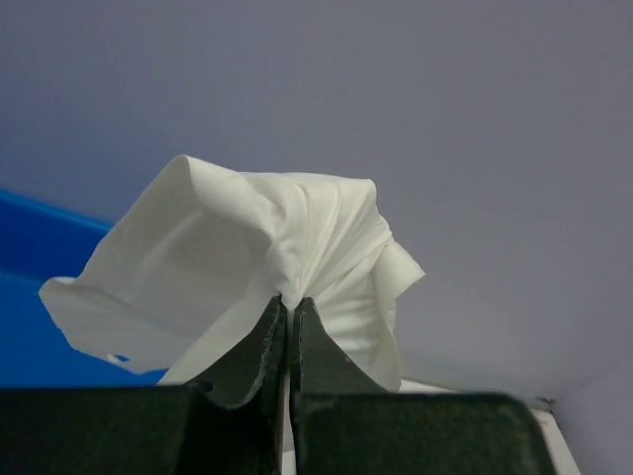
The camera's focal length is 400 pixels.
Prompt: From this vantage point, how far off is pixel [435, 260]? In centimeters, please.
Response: 59.4 centimeters

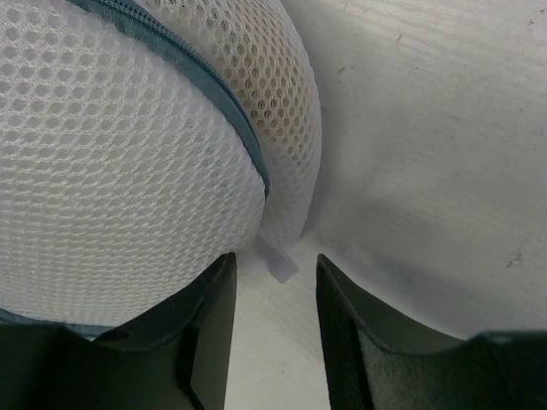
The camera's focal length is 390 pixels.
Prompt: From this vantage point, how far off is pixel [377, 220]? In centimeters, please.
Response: 17.0 centimeters

